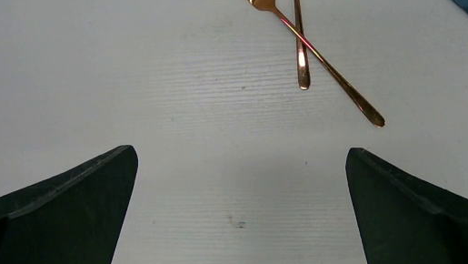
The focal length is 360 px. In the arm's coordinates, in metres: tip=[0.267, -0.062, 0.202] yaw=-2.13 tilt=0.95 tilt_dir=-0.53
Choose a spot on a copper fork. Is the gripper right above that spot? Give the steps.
Copper fork: pixel (303, 39)
Where the gripper would land: (255, 145)
Gap right in the picture ≈ 0.045 m
Gap up in the picture ≈ 0.100 m
Picture right, in the arm's axes = (cos(yaw), sin(yaw)) = (cos(-2.13), sin(-2.13)) = (-0.531, -0.848)
Picture up, in the arm's axes = (-sin(yaw), cos(yaw)) = (0.848, -0.531)
Move = gap right · picture right + gap up · picture up = 0.045 · (-0.531, -0.848) + 0.100 · (0.848, -0.531) = (0.061, -0.091) m
Goal = tip + move = (0.267, -0.062) + (0.061, -0.091) = (0.328, -0.153) m
Distance to move = √(0.061² + (-0.091)²) = 0.110 m
Lined up (within 0.02 m)? 0.110 ≥ 0.02, so no
